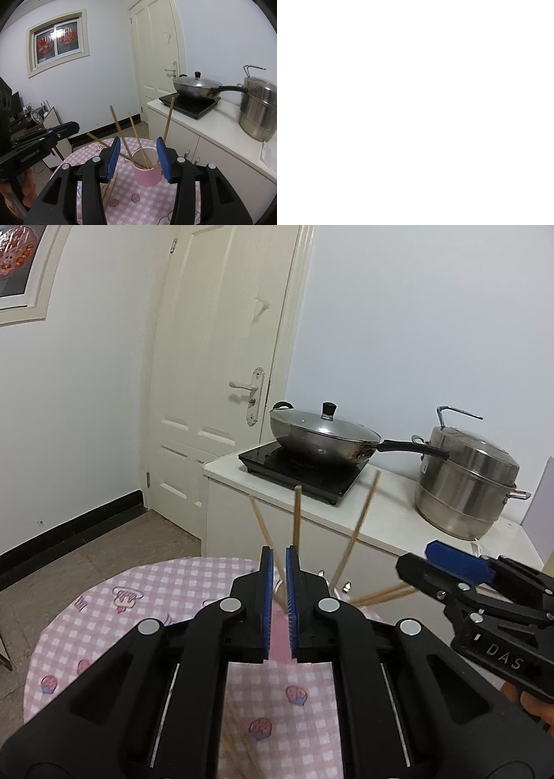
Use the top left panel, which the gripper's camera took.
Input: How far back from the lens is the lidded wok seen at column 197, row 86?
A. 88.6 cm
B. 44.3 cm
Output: B
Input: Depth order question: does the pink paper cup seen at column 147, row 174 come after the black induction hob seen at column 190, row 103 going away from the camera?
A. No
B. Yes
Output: A
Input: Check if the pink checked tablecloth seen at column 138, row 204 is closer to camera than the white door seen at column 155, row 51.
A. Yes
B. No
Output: A
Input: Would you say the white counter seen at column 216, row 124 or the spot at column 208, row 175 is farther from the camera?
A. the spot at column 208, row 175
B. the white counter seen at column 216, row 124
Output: B
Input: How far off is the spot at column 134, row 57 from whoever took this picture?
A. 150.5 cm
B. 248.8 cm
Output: A
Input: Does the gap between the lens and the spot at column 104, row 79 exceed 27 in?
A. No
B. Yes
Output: B
